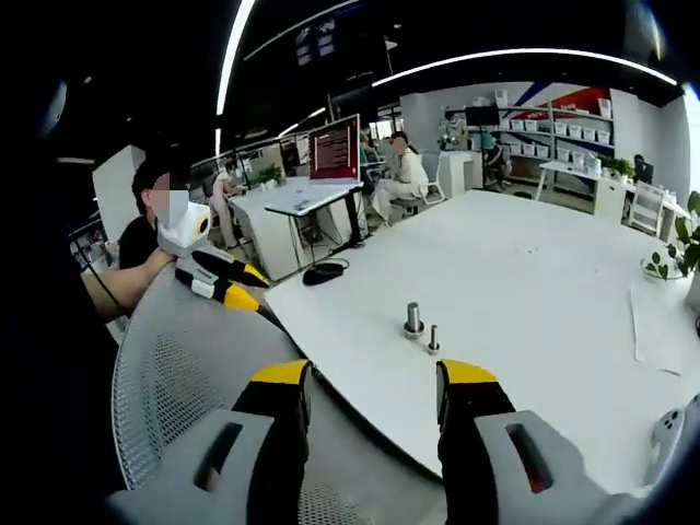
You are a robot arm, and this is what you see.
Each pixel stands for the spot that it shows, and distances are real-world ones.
How much is the distance from point x=177, y=240 to point x=397, y=139? Tell me briefly.
The distance is about 255 centimetres.
Distance of point x=528, y=152 from the lens? Tell me briefly.
Maybe 367 centimetres.
Using depth, how far is point x=445, y=394 from point x=490, y=127? Tell me briefly.
Roughly 591 centimetres.
Let me know the depth of point x=397, y=139. Tell me briefly.
I'd estimate 231 centimetres.
what is distance of point x=295, y=263 to the camera
Tell me briefly.
I'd estimate 232 centimetres.
Does point x=490, y=127 sit beyond the 200 centimetres mark from the camera? Return a boolean.
true
